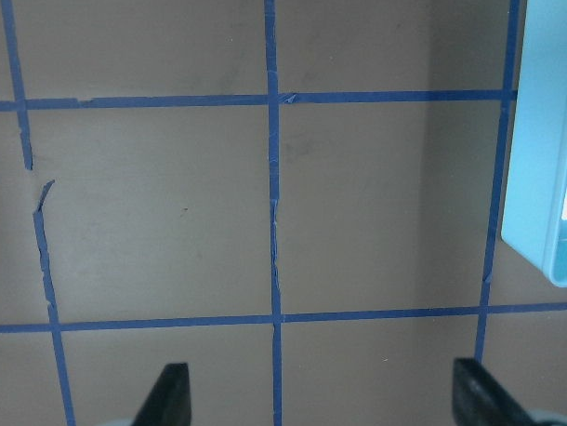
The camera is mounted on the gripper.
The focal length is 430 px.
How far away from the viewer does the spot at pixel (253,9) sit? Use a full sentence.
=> Along the camera's viewing axis, the spot at pixel (253,9) is 40.8 cm out.
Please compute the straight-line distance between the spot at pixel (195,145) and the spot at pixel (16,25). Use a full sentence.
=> The Euclidean distance from the spot at pixel (195,145) to the spot at pixel (16,25) measures 19.7 cm.
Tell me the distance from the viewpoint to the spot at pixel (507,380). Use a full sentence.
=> The spot at pixel (507,380) is at a depth of 52.4 cm.
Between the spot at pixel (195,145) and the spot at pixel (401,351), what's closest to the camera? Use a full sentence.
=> From the camera's viewpoint, the closer of the spot at pixel (195,145) and the spot at pixel (401,351) is the spot at pixel (195,145).
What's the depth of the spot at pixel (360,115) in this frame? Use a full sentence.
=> In camera coordinates, the spot at pixel (360,115) has a depth of 43.7 cm.
